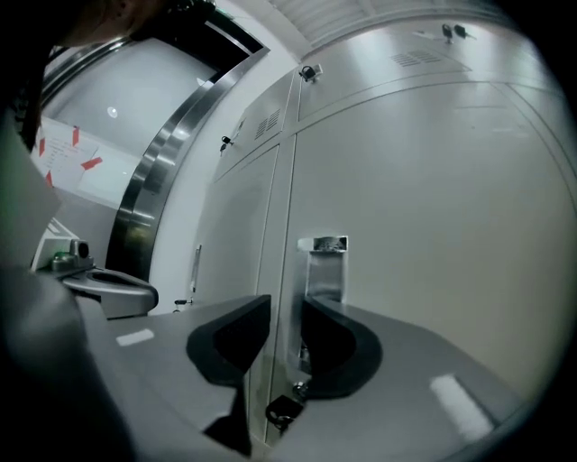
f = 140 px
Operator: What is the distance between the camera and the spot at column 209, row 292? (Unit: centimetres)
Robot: 19.5 centimetres.
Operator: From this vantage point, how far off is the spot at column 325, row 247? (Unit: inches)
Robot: I'd estimate 3.8 inches.
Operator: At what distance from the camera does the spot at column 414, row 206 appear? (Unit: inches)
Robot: The camera is 2.5 inches from the spot at column 414, row 206.
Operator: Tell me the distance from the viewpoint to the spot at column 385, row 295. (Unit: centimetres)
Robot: Depth: 6.3 centimetres.
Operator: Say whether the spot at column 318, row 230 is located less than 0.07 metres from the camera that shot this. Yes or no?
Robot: No.
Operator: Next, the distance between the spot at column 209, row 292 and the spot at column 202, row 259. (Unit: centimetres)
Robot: My estimate is 8.5 centimetres.
